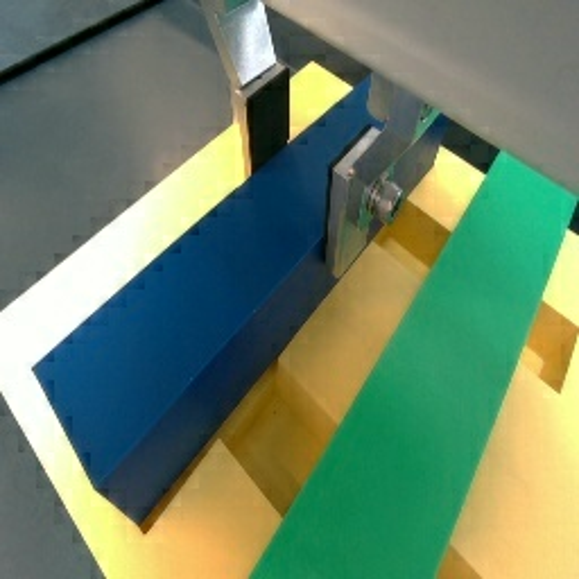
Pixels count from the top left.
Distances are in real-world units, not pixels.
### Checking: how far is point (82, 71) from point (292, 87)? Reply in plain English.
~218mm

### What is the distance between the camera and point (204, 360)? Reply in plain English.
Approximately 102mm.

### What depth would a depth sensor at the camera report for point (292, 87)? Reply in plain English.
232mm or so.

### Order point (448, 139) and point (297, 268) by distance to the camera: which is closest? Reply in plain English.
Going with point (297, 268).

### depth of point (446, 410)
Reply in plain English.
Around 111mm.

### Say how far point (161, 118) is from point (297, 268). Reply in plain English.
It comes to 232mm.

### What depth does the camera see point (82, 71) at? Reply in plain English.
Estimated at 322mm.

